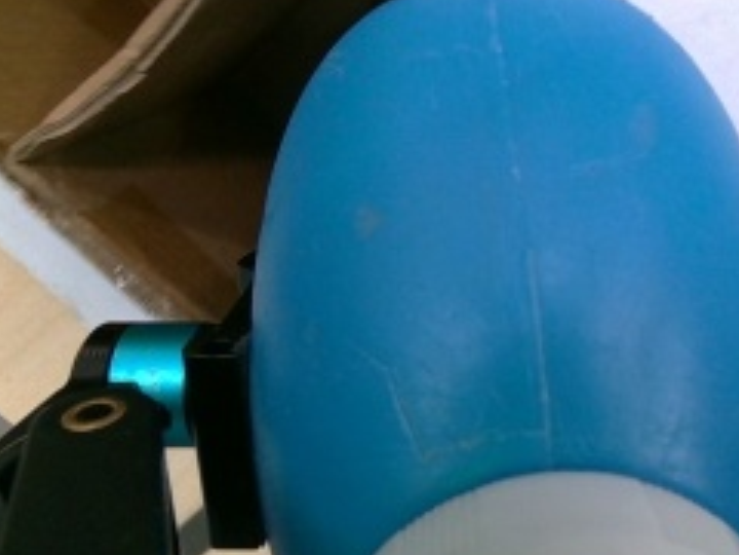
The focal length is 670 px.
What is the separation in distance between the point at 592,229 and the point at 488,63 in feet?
0.076

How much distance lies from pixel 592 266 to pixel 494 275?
0.033 feet

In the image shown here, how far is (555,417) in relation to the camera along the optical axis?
0.062 m

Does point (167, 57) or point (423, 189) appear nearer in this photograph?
point (423, 189)

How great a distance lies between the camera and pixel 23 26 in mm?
161

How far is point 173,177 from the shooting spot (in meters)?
0.165

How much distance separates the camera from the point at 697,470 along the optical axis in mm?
62

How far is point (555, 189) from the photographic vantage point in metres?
0.069

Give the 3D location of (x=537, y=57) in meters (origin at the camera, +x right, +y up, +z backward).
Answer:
(0.019, 0.025, -0.075)

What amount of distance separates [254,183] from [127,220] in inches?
3.12

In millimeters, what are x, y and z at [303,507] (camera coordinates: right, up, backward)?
(-7, -24, -70)

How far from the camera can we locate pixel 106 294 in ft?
1.016

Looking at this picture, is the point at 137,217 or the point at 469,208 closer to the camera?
the point at 469,208

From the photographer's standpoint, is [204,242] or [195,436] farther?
[204,242]

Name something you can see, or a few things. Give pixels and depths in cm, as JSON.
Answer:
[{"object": "bottle", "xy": [506, 288], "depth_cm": 6.6}]

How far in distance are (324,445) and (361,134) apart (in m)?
0.034

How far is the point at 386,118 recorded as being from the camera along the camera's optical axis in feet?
0.249

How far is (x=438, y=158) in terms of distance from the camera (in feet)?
0.237
